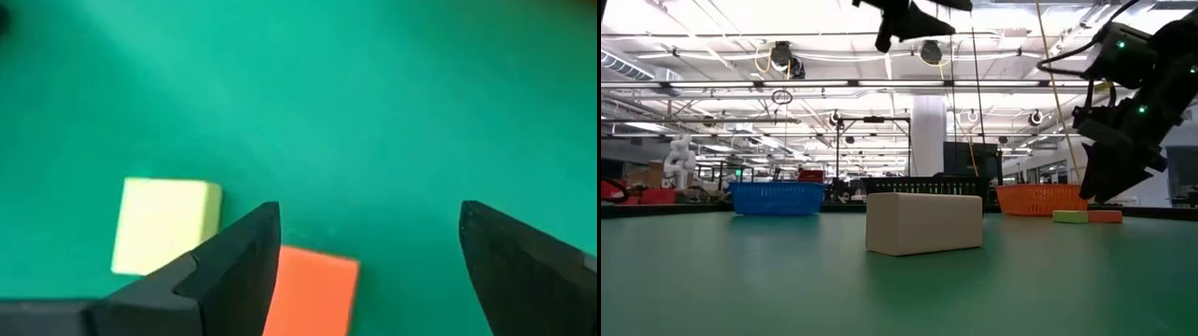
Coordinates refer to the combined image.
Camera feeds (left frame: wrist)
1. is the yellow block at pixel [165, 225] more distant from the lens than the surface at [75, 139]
No.
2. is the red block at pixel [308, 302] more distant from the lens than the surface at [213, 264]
Yes.
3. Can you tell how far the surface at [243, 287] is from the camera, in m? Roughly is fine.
0.08
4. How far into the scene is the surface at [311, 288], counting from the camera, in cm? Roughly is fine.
13
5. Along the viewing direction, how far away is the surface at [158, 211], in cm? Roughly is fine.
14
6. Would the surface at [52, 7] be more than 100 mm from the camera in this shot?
Yes.
